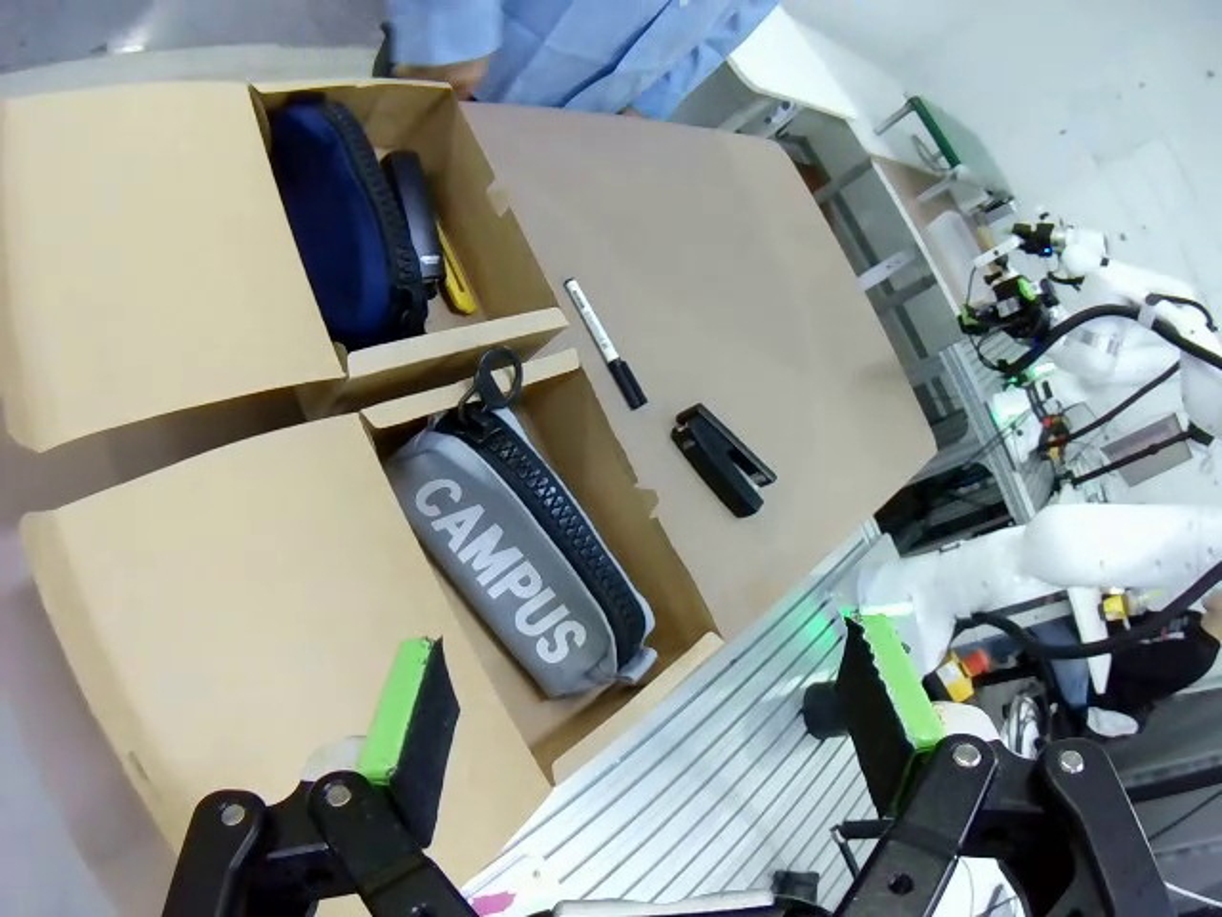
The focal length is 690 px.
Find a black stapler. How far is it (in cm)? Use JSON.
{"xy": [732, 469], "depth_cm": 66.0}
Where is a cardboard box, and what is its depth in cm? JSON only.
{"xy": [159, 297], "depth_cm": 30.5}
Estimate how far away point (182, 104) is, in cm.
34.5
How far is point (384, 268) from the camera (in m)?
0.41
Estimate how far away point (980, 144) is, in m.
2.13
